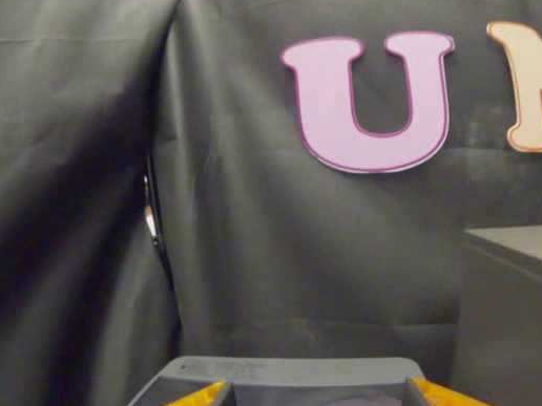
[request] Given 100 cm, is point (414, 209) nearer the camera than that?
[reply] yes
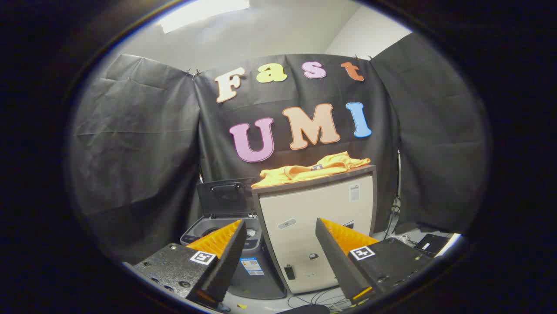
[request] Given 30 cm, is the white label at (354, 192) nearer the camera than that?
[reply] no
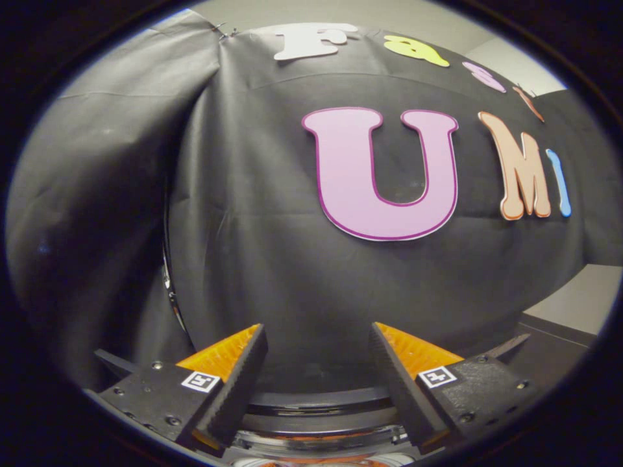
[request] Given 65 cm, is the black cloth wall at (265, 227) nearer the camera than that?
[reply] yes
